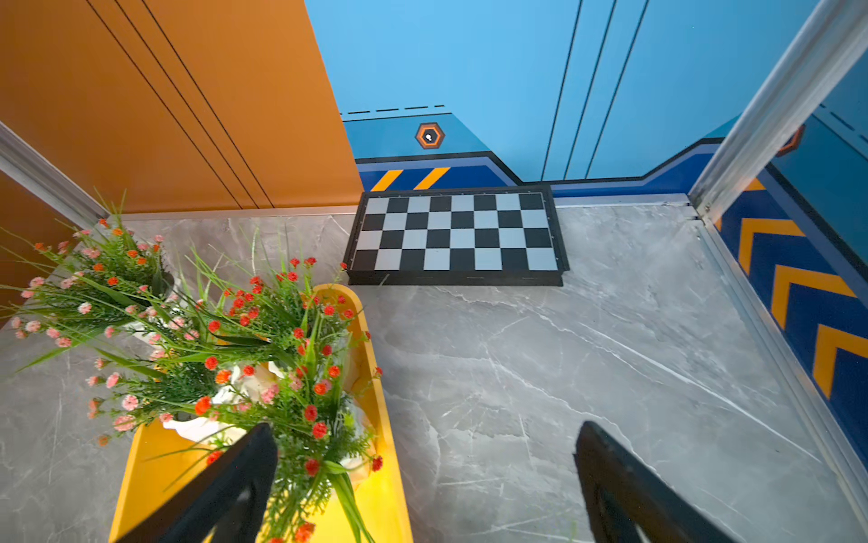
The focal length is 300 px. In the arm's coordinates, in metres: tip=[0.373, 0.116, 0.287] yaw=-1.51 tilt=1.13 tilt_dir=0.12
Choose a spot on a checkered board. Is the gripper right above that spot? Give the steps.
Checkered board: at (477, 236)
Spot straight below the gripper: (458, 497)
Offset right in the image ≈ 0.046 m
Offset up in the image ≈ 0.292 m
Image right, in the arm's axes = (cos(yaw), sin(yaw)) = (cos(-1.51), sin(-1.51)) = (0.061, -0.998)
Image up, in the arm's axes = (-sin(yaw), cos(yaw)) = (0.998, 0.061)
Move = offset right * image right + offset up * image up = 0.046 * (0.061, -0.998) + 0.292 * (0.998, 0.061) = (0.294, -0.028) m
New position = tip + move = (0.373, 0.116) + (0.294, -0.028) = (0.667, 0.088) m
Distance to move = sqrt(0.294^2 + (-0.028)^2) = 0.295 m
Lined up (within 0.02 m)? 0.295 >= 0.02, so no
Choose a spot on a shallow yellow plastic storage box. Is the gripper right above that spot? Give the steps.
Shallow yellow plastic storage box: at (149, 476)
Spot straight below the gripper: (458, 497)
Offset right in the image ≈ -0.302 m
Offset up in the image ≈ 0.010 m
Image right, in the arm's axes = (cos(yaw), sin(yaw)) = (cos(-1.51), sin(-1.51)) = (0.061, -0.998)
Image up, in the arm's axes = (-sin(yaw), cos(yaw)) = (0.998, 0.061)
Move = offset right * image right + offset up * image up = -0.302 * (0.061, -0.998) + 0.010 * (0.998, 0.061) = (-0.008, 0.302) m
New position = tip + move = (0.373, 0.116) + (-0.008, 0.302) = (0.365, 0.418) m
Distance to move = sqrt((-0.008)^2 + 0.302^2) = 0.302 m
Lined up (within 0.02 m)? 0.302 >= 0.02, so no
